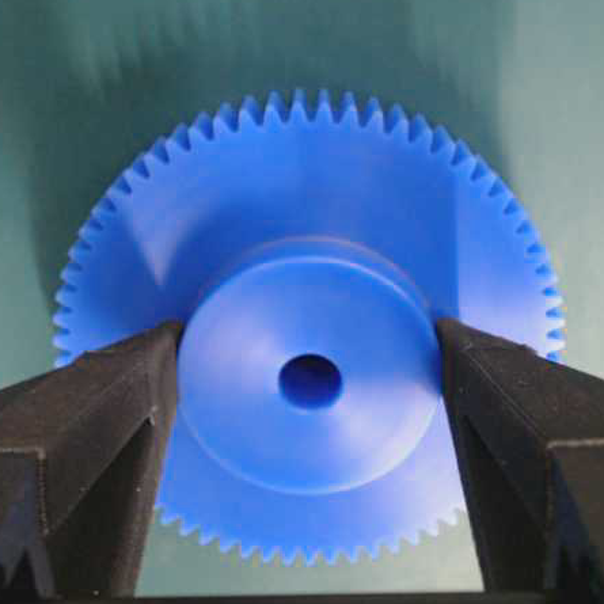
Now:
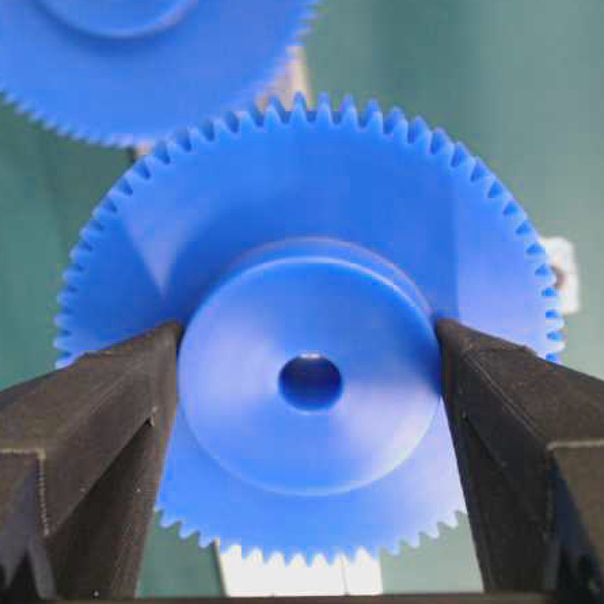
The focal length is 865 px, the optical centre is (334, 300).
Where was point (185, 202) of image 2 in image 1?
moved
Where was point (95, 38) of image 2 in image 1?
out of view
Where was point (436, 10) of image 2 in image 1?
out of view
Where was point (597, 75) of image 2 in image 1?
out of view
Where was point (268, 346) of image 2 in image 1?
moved
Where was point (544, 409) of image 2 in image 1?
on the gripper
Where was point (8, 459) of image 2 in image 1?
on the gripper
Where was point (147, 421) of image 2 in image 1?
on the gripper
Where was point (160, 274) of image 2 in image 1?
moved
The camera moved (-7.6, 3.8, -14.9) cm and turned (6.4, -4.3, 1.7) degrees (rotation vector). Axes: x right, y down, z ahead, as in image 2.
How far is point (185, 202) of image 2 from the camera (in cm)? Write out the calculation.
In image 1: it moved, so can't triangulate
Depth ~ 16.1 cm
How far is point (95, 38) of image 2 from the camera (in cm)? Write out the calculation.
In image 1: out of view, so can't triangulate
Depth ~ 26.2 cm
